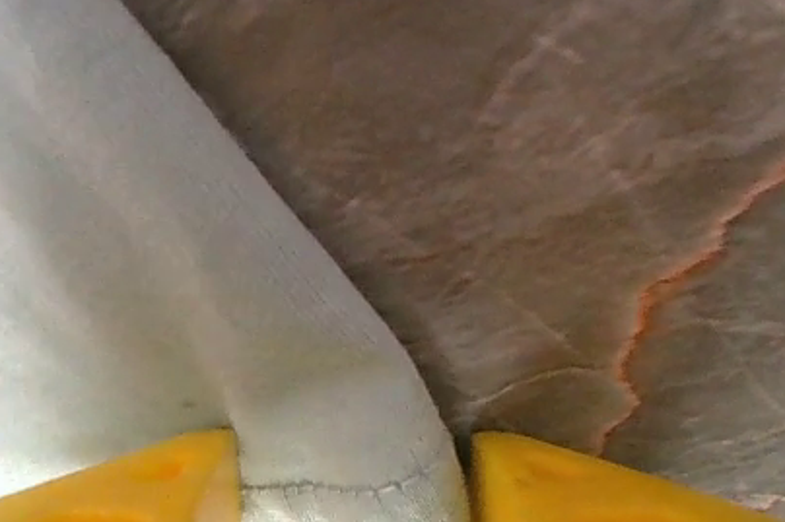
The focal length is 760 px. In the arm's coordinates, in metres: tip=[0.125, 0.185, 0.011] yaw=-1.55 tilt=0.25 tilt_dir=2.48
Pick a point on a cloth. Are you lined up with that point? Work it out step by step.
Cloth: pixel (10, 270)
Spot straight below the gripper: (356, 463)
Gap right in the image ≈ -0.034 m
Gap up in the image ≈ 0.032 m
Image right, in the arm's axes = (cos(yaw), sin(yaw)) = (cos(-1.55), sin(-1.55)) = (0.021, -1.000)
Image up, in the arm's axes = (-sin(yaw), cos(yaw)) = (1.000, 0.021)
Move = gap right × image right + gap up × image up = -0.034 × (0.021, -1.000) + 0.032 × (1.000, 0.021) = (0.031, 0.035) m
Goal = tip + move = (0.125, 0.185) + (0.031, 0.035) = (0.156, 0.220) m
Distance to move = √(0.031² + 0.035²) = 0.047 m
Lined up (within 0.02 m)? 0.047 ≥ 0.02, so no
